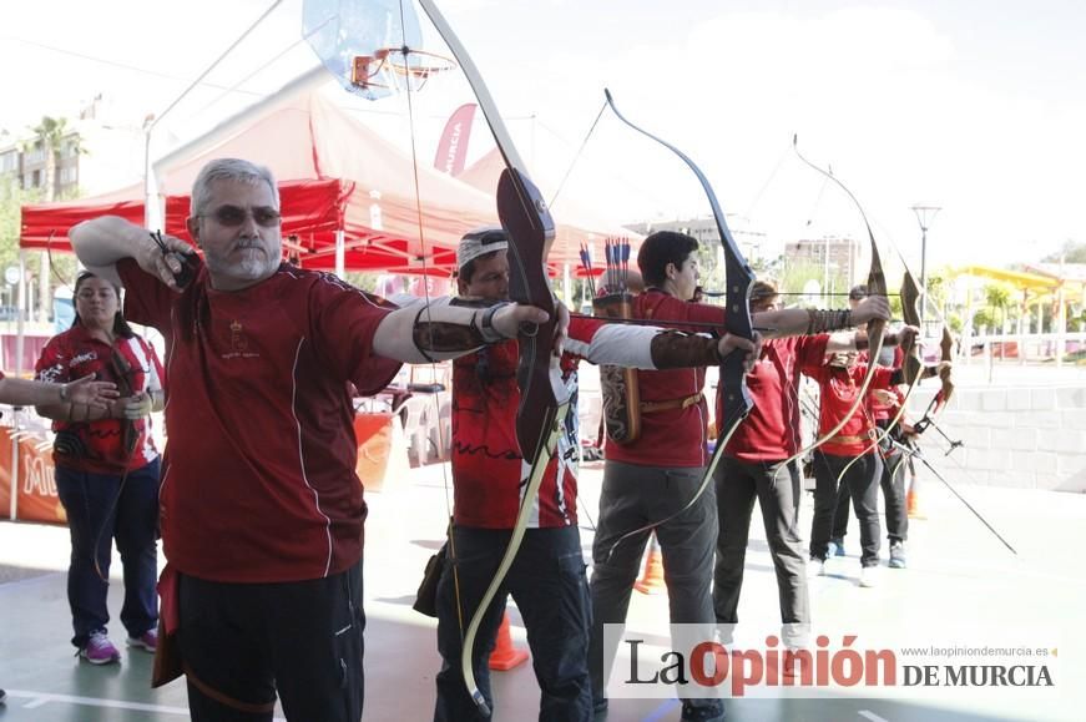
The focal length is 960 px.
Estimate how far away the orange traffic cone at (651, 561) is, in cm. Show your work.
Endpoints: (655, 536), (636, 591)
Actual size: about 29.5 cm
Size in the image = sqrt((655 - 636)^2 + (591 - 536)^2) = 58 px
Distance from the camera = focal length * actual size / size in the image = 960 * 29.5 / 58 = 488.3 cm
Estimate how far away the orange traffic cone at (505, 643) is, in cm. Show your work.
Endpoints: (507, 612), (507, 671)
Actual size: about 22.5 cm
Size in the image = 671 - 612 = 59 px
Distance from the camera = focal length * actual size / size in the image = 960 * 22.5 / 59 = 366.1 cm
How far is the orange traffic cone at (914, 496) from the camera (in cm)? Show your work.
Endpoints: (912, 479), (921, 519)
Actual size: about 31.8 cm
Size in the image = sqrt((921 - 912)^2 + (519 - 479)^2) = 41 px
Distance from the camera = focal length * actual size / size in the image = 960 * 31.8 / 41 = 744.6 cm
